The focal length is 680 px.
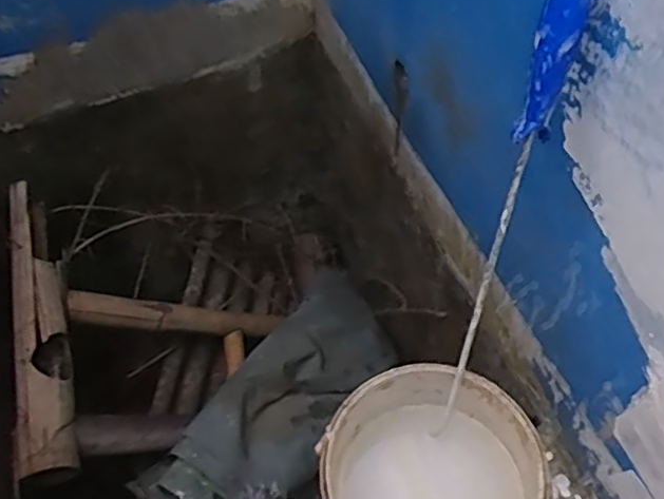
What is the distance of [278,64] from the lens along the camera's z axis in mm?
1202

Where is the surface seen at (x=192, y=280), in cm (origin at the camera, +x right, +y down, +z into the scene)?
(-27.8, 6.1, 135.8)

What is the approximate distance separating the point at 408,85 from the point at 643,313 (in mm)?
440

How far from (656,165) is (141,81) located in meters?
0.903

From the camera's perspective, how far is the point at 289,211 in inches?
60.09

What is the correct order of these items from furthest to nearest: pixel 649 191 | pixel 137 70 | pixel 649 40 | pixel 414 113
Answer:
pixel 137 70, pixel 414 113, pixel 649 191, pixel 649 40

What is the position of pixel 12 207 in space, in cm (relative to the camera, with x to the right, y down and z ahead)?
(-52.2, -6.9, 111.6)

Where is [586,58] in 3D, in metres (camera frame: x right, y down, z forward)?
(0.170, -0.128, 0.454)

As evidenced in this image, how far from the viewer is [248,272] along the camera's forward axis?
1.541m

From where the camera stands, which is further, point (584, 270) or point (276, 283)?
point (276, 283)

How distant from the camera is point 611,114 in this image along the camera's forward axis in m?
0.452

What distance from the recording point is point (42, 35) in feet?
3.355

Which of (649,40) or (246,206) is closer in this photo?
(649,40)

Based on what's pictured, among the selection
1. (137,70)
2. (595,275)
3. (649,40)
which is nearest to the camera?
(649,40)

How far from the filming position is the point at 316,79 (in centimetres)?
126.3

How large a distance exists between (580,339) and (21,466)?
70.6 cm

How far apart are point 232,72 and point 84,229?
0.369 metres

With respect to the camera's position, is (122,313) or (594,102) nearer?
(594,102)

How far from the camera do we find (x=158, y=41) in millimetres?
1081

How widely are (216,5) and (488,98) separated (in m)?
0.590

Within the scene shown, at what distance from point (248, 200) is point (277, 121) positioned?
20.4 centimetres

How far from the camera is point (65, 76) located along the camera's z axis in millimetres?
1078

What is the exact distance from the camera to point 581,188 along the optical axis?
1.698 feet
